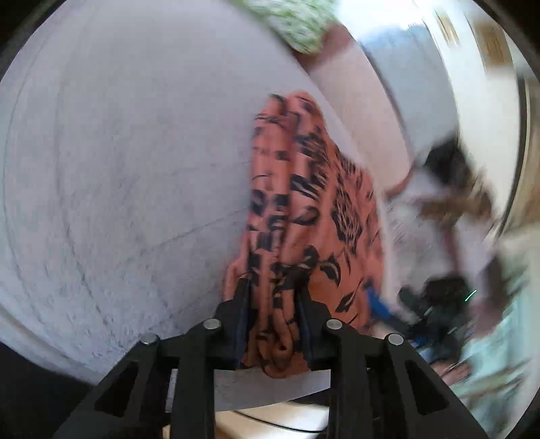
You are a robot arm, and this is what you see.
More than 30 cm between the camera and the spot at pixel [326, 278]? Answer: no
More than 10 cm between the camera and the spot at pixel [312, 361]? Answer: no
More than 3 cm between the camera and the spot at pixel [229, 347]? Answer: yes
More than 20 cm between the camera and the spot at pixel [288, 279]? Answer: no
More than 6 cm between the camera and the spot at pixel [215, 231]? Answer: yes
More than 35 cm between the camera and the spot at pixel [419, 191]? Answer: yes
